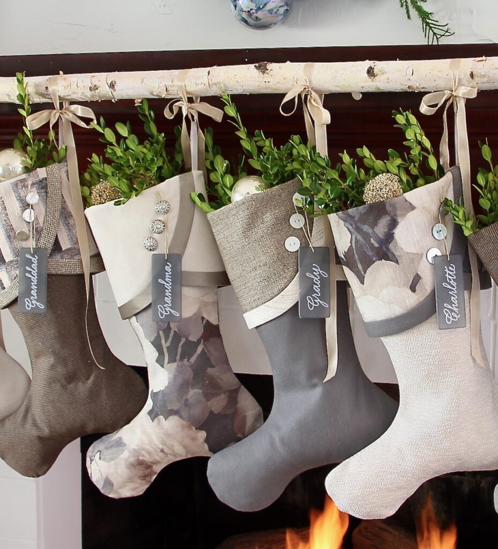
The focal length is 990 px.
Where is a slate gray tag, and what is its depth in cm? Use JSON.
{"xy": [314, 282], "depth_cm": 140.8}
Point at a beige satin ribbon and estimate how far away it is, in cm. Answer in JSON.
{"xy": [319, 140], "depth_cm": 138.2}
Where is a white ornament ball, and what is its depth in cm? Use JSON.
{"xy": [247, 187], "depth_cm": 141.3}
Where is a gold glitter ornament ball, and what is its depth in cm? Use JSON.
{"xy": [382, 188], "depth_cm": 133.7}
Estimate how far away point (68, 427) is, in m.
1.62
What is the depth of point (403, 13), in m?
1.65
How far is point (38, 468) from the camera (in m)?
1.67
